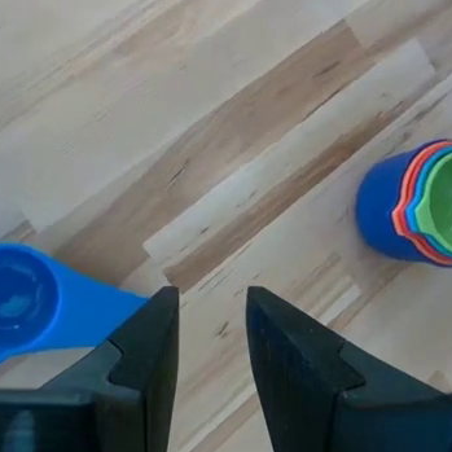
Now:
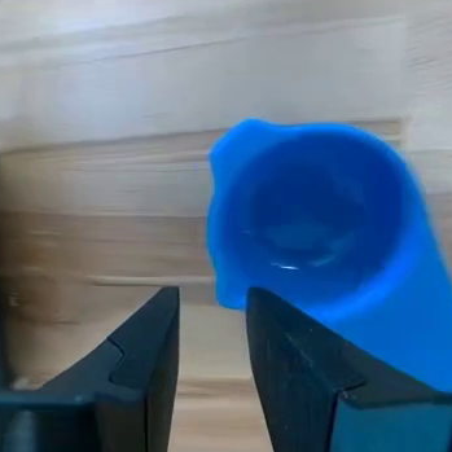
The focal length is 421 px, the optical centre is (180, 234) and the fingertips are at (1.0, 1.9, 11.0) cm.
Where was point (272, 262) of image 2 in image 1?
[7, 329]
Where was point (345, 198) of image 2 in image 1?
[21, 276]
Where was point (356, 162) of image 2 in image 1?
[6, 258]
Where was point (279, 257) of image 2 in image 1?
[9, 325]
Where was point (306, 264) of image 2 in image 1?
[24, 321]
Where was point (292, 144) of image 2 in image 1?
out of view
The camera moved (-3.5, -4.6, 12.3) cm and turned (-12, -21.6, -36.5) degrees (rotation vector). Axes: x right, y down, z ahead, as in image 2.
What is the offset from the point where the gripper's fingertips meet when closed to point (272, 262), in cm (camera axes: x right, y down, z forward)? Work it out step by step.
Same point in image 1: (7, 329)
Lens distortion: small
With the camera's turn undone = (7, 329) rotated by (12, 21.6, 36.5) degrees = (172, 176)
Shift in x = 172 - 272 = -100 px
Pixels from centre = 172 - 180 = -8 px
Depth = (focal length * move right - pixels from centre * move ahead) / shift = (421 * (-3.5) - (-8) * 12.3) / (-100) = (-1473.5 - (-98.4)) / (-100) = -1375.1 / (-100) = 13.8 cm
Right of the camera = (x - centre x) * depth / focal length = (272 - 180) * 13.8 / 421 = 3.0 cm
Down from the camera = (y - centre y) * depth / focal length = (262 - 234) * 13.8 / 421 = 0.9 cm
From the fingertips = (right, down, depth) - fingertips = (3.0, 0.9, 13.8) - (1.0, 1.9, 11.0) = (2.0, -1.0, 2.8) cm
Between the fingers? no
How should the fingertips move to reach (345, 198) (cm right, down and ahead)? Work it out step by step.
Same point in image 1: (21, 276)
Lens distortion: small
With the camera's turn undone = (21, 276) rotated by (12, 21.6, 36.5) degrees = (209, 142)
Shift in x = 209 - 345 = -136 px
Pixels from centre = 209 - 180 = 29 px
Depth = (focal length * move right - pixels from centre * move ahead) / shift = (421 * (-3.5) - 29 * 12.3) / (-136) = (-1473.5 - 356.7) / (-136) = -1830.2 / (-136) = 13.5 cm
Right of the camera = (x - centre x) * depth / focal length = (345 - 180) * 13.5 / 421 = 5.3 cm
Down from the camera = (y - centre y) * depth / focal length = (198 - 234) * 13.5 / 421 = -1.2 cm
From the fingertips = (right, down, depth) - fingertips = (5.3, -1.2, 13.5) - (1.0, 1.9, 11.0) = (4.3, -3.1, 2.5) cm
Between the fingers? no
